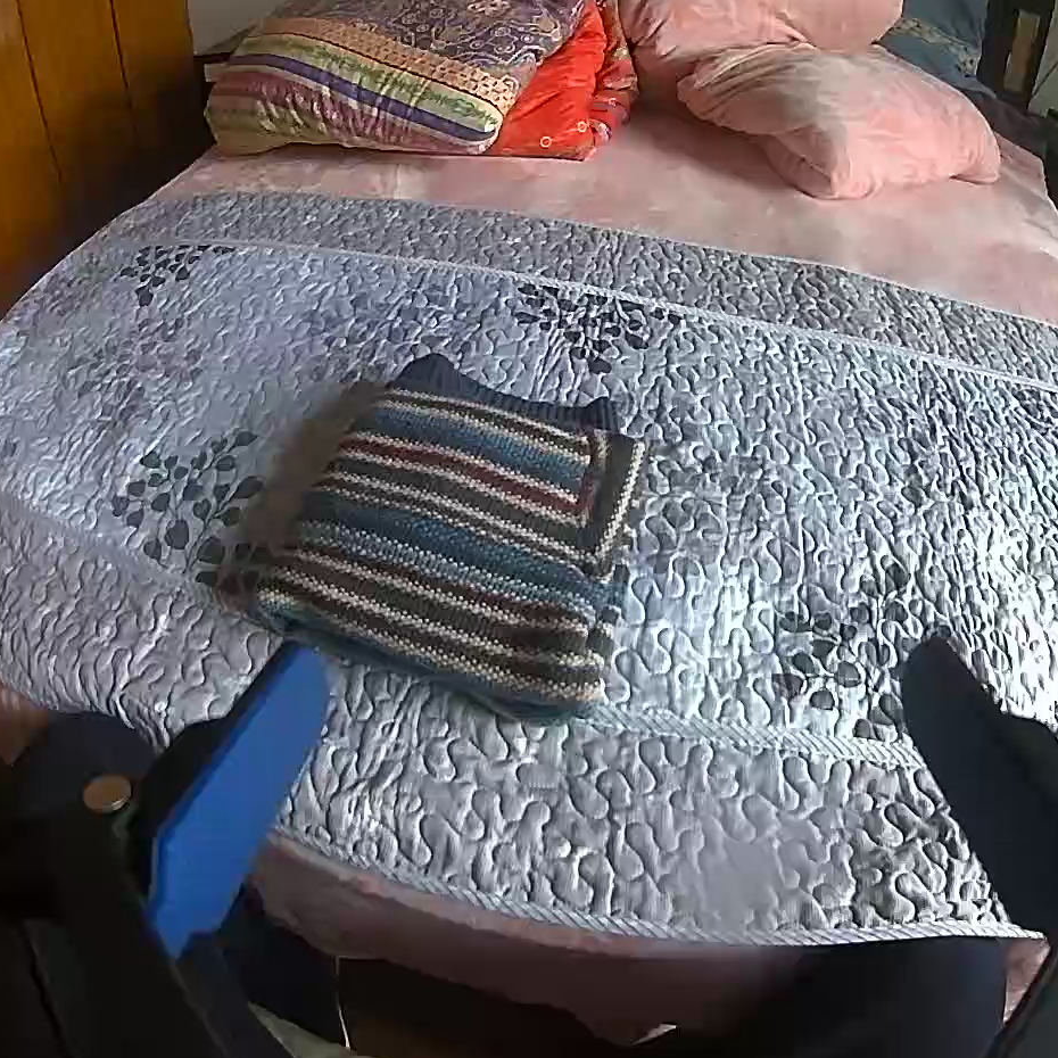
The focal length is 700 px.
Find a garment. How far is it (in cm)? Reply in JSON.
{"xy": [456, 543], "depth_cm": 49.5}
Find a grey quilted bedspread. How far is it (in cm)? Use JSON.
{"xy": [874, 465], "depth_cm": 67.9}
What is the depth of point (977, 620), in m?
0.56
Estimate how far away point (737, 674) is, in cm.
52.3
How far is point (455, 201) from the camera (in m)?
0.97
